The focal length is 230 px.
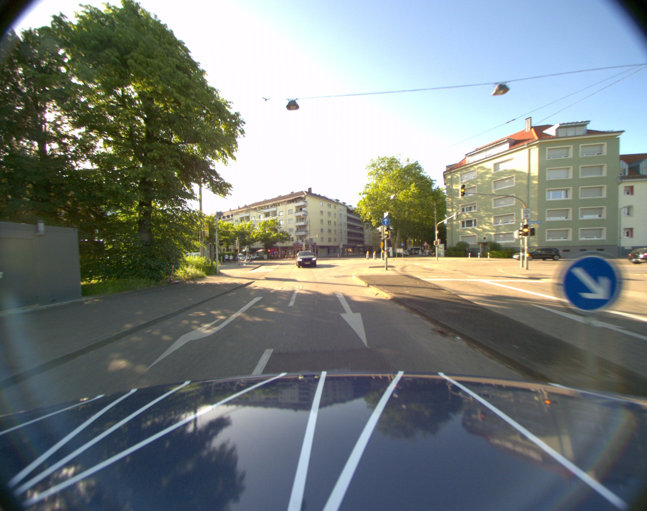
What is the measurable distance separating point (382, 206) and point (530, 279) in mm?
37966

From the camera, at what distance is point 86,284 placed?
1078 centimetres

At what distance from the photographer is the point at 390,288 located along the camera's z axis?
7354mm

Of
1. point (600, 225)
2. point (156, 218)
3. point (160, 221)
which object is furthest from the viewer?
point (600, 225)

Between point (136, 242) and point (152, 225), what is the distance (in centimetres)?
135

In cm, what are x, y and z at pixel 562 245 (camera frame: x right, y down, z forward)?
(3393, -184, 3244)

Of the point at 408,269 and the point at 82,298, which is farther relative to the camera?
the point at 408,269

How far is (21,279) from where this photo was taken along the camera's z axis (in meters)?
6.80

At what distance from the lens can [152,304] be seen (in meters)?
7.87

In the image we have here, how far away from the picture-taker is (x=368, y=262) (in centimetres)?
1988

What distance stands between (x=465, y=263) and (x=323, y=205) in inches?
2274

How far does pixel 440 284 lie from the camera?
7851 millimetres

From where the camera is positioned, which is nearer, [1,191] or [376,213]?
[1,191]

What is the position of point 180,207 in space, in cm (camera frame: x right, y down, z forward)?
(-825, -286, 1298)

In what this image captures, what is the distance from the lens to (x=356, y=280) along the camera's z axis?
10155 millimetres

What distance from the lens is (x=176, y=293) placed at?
10.2 m

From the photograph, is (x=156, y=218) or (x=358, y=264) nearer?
(x=156, y=218)

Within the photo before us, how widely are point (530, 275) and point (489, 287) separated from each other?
17.5 feet

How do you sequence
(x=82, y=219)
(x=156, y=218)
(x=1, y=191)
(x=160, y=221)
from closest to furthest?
(x=1, y=191), (x=82, y=219), (x=156, y=218), (x=160, y=221)

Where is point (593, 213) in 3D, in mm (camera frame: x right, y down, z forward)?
(37442, -6203, 31620)

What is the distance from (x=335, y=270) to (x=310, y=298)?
670cm

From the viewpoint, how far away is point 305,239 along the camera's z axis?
2550 inches

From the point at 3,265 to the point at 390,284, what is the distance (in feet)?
37.9
